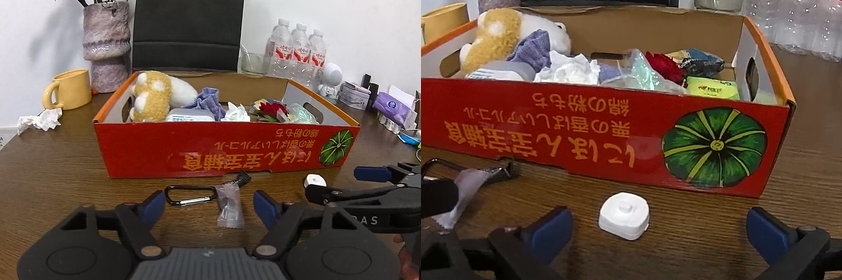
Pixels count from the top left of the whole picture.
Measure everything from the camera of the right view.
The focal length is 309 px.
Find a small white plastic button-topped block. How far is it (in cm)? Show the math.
Location: (624, 216)
Edge pixels: (601, 205), (648, 224)
Apparent size = sqrt((648 - 601)^2 + (224 - 205)^2) = 51 px
Physical size ≈ 2.9 cm
Distance = focal length * physical size / apparent size = 309 * 2.9 / 51 = 17.6 cm
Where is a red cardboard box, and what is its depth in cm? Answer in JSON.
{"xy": [586, 129], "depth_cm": 17.9}
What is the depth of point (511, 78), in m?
0.234
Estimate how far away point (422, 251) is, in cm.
6.4
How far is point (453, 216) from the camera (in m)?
0.158
